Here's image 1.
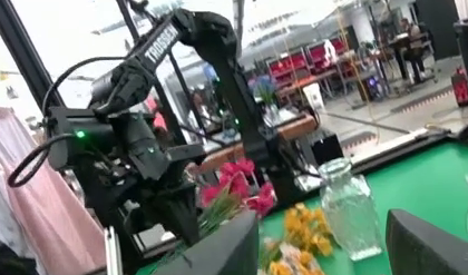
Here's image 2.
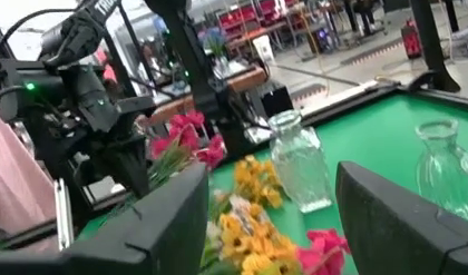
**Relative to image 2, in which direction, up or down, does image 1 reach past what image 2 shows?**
up

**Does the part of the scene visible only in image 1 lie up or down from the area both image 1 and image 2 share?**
up

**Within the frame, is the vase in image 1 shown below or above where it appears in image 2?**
below

